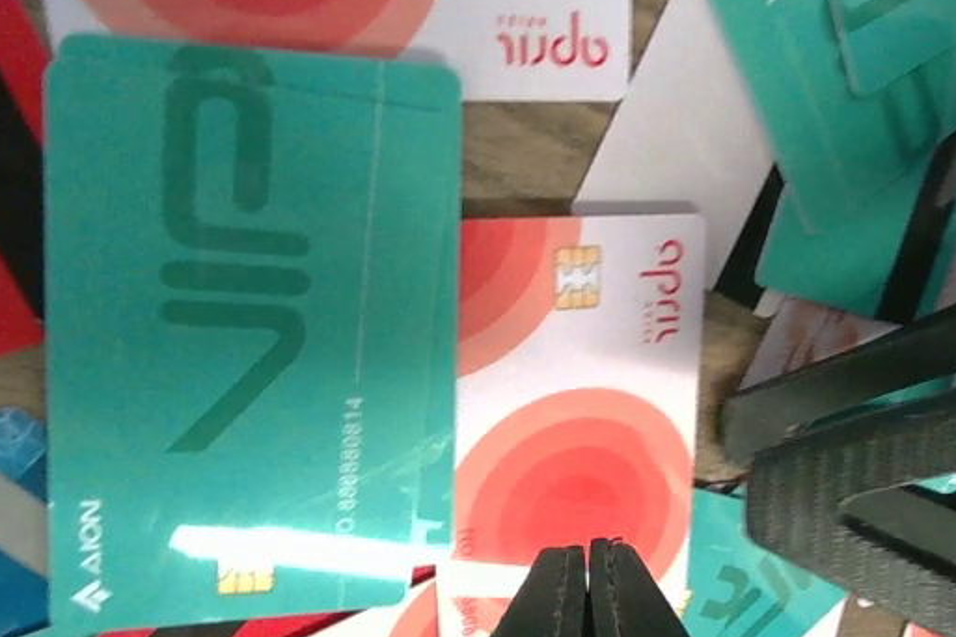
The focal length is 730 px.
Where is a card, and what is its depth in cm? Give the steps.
Location: (263, 520)
Endpoints: (253, 51), (253, 617)
Apparent size = 617 − 51 = 566 px
Actual size ≈ 9.1 cm
Depth = focal length × actual size / apparent size = 730 × 9.1 / 566 = 11.7 cm
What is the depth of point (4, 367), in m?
0.102
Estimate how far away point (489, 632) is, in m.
0.144
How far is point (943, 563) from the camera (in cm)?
11.2
